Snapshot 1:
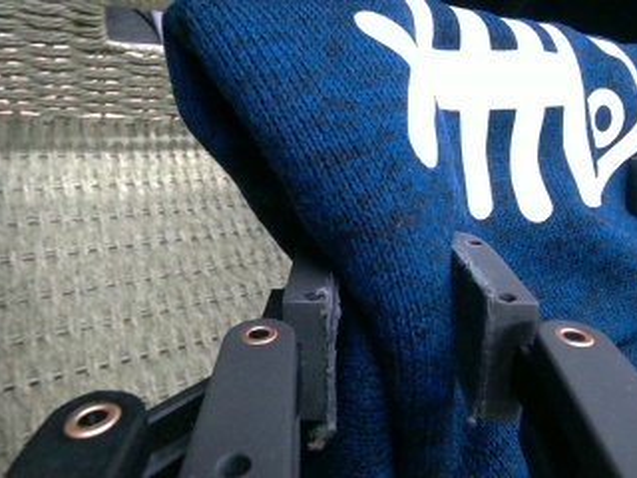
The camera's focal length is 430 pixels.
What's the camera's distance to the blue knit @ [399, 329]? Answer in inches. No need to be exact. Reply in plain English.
I'd estimate 3 inches.
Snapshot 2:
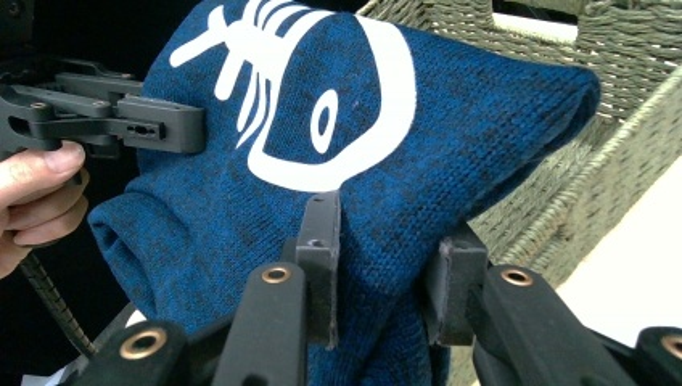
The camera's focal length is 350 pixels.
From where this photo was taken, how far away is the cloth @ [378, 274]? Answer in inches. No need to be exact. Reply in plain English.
I'd say 3 inches.
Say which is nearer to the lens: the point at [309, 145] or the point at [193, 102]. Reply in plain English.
The point at [309, 145] is in front.
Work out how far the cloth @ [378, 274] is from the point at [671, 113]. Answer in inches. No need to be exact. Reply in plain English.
Around 9 inches, point to point.
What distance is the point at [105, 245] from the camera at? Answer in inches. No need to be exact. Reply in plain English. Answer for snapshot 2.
Looks like 7 inches.
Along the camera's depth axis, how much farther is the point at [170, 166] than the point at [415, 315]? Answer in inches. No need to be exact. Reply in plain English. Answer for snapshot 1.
Estimated 10 inches.
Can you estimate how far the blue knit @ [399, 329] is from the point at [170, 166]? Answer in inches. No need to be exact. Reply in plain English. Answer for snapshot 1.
It comes to 12 inches.
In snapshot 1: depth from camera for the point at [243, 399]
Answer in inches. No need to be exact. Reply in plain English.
Approximately 2 inches.
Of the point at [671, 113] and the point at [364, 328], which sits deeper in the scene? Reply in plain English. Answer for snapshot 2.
I think the point at [671, 113].
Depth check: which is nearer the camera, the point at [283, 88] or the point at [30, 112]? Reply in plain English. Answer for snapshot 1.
The point at [283, 88].
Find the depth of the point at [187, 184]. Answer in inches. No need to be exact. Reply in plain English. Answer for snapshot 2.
The camera is 7 inches from the point at [187, 184].
